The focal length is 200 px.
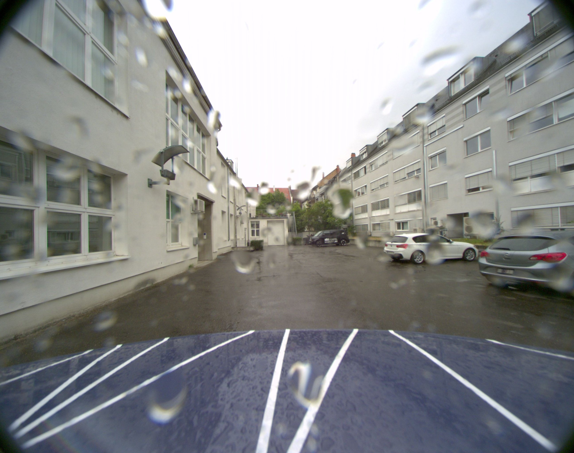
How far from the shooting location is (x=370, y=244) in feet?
68.4

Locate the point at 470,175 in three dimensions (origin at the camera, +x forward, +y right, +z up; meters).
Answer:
(16.16, 14.59, 4.25)

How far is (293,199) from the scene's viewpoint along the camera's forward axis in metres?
72.7

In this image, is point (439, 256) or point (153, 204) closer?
point (153, 204)

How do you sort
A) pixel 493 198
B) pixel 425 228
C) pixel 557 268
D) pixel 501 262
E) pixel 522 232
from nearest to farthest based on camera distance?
pixel 557 268, pixel 501 262, pixel 522 232, pixel 493 198, pixel 425 228

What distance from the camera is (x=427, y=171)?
20.1 metres

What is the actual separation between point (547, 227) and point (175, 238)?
2056 centimetres

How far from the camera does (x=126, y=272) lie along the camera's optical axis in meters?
5.17

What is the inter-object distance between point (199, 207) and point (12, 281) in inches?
236

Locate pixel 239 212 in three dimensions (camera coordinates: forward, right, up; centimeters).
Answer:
(2263, -548, 177)

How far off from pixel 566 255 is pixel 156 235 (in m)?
10.5

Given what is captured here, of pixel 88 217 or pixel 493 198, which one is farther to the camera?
pixel 493 198

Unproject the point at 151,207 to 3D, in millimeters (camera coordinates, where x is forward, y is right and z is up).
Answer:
(6214, -4225, 669)

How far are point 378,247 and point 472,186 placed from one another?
8629 millimetres

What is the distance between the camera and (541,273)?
439cm

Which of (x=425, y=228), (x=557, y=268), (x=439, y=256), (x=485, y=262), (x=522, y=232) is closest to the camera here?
(x=557, y=268)

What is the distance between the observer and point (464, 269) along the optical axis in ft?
28.2

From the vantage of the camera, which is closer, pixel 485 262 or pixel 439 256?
pixel 485 262

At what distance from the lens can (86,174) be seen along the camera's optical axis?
4495 millimetres

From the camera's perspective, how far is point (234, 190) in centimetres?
2028

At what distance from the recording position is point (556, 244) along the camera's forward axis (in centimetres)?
456

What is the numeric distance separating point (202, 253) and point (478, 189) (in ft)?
72.9

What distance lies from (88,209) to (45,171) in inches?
98.8
